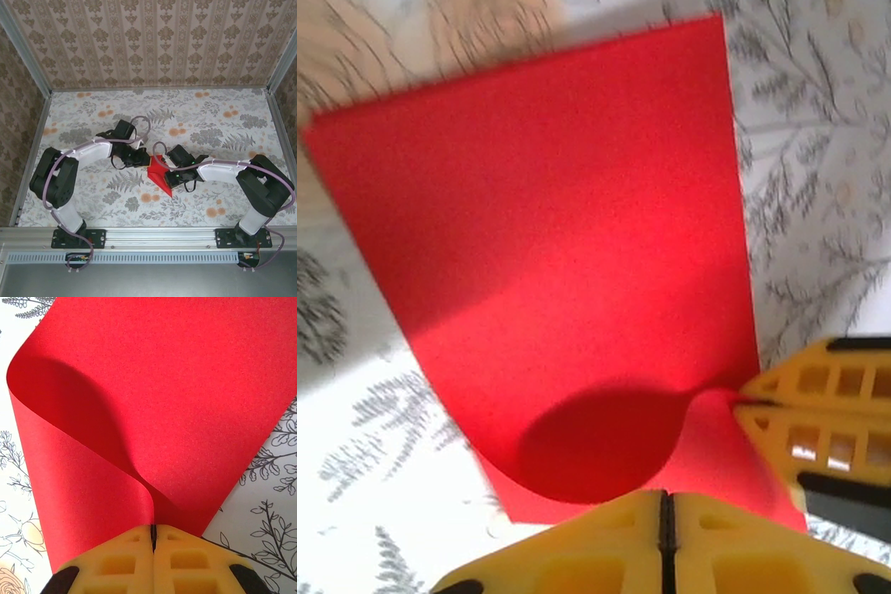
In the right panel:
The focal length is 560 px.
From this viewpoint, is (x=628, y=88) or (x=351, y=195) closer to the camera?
(x=351, y=195)

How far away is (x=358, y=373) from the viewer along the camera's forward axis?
0.385 feet

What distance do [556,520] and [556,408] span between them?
0.031 metres

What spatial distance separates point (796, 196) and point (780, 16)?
56 millimetres

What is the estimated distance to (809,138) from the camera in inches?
7.16

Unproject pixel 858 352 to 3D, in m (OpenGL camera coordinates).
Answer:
(0.080, -0.017, -0.159)

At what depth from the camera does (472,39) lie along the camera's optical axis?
0.382 ft

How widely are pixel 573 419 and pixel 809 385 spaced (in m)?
0.079

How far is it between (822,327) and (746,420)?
0.200ft

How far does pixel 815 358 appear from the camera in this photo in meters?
0.168

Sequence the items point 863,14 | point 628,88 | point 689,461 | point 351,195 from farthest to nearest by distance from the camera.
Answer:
point 863,14 → point 689,461 → point 628,88 → point 351,195

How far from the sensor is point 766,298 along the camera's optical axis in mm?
185

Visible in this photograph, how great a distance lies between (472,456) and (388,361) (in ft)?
0.105

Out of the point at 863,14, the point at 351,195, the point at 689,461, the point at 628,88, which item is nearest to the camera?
the point at 351,195

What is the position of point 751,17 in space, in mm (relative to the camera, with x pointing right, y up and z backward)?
(45, 80, -157)

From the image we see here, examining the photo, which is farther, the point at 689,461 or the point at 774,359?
the point at 774,359

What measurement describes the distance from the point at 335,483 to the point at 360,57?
0.084 metres

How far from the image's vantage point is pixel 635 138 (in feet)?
0.465

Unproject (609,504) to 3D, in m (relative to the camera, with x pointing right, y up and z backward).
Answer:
(0.002, -0.031, -0.083)

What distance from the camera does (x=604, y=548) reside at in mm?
70

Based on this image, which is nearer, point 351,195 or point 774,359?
point 351,195

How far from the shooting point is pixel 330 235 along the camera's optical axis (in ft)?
0.360

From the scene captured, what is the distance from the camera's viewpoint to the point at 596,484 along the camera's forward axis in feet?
0.488
